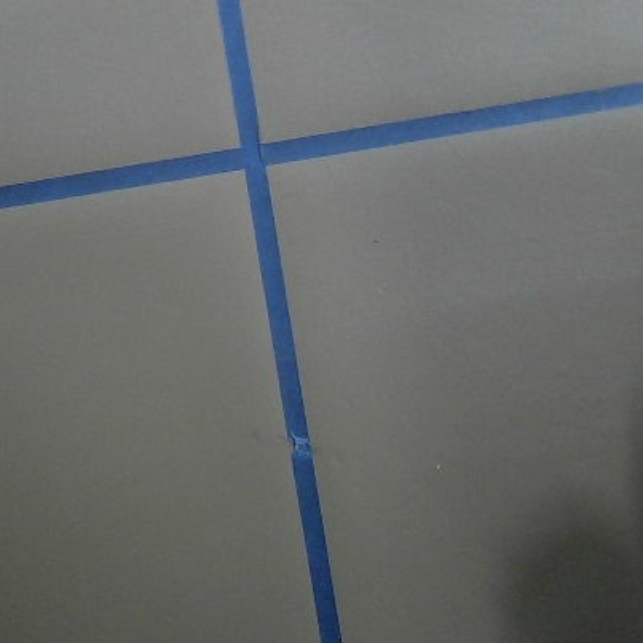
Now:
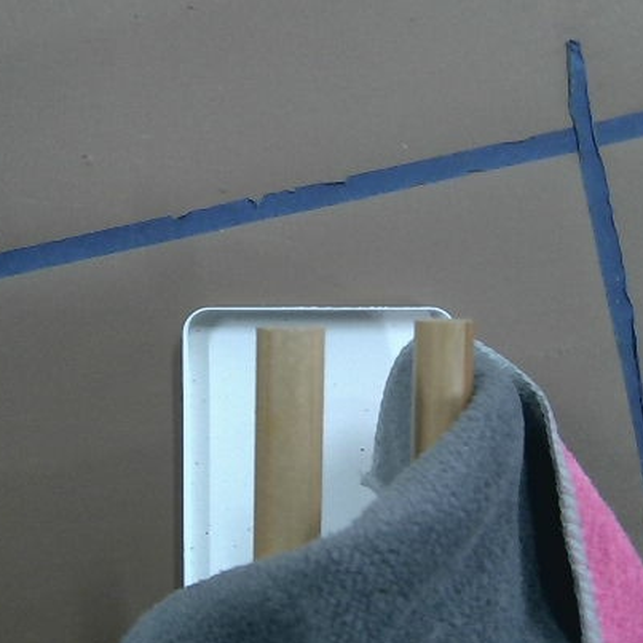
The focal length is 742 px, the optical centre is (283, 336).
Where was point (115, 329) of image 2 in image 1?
out of view
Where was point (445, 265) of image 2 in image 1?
out of view
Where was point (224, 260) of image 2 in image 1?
out of view
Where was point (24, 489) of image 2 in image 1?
[607, 295]
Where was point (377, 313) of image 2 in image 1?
out of view
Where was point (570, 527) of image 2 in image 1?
out of view
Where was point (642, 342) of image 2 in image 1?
out of view
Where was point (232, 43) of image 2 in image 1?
out of view
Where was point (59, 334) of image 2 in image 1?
out of view
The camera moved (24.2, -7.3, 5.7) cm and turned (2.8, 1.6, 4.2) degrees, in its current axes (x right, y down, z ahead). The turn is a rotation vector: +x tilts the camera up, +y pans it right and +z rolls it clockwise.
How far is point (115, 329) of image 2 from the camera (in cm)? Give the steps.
In image 1: out of view, so can't triangulate
Estimated depth ≈ 29.2 cm
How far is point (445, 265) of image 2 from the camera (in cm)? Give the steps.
In image 1: out of view, so can't triangulate
Estimated depth ≈ 29.6 cm
